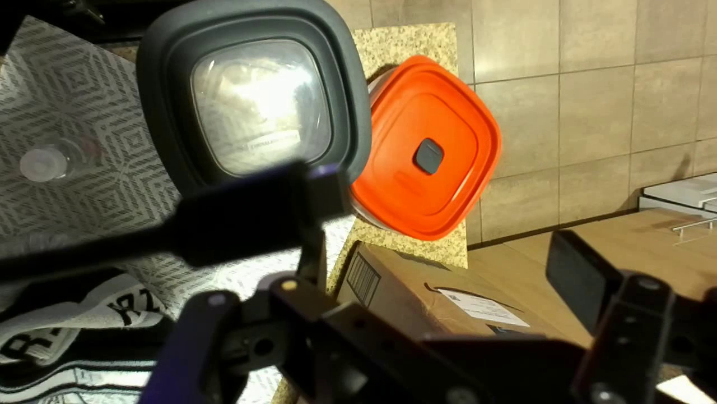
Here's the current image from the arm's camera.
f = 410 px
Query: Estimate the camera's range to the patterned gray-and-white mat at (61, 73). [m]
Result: 0.374 metres
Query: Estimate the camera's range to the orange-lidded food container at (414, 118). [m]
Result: 0.409 metres
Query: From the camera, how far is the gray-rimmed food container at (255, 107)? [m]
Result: 0.348 metres
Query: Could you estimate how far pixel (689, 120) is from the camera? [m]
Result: 1.735 metres
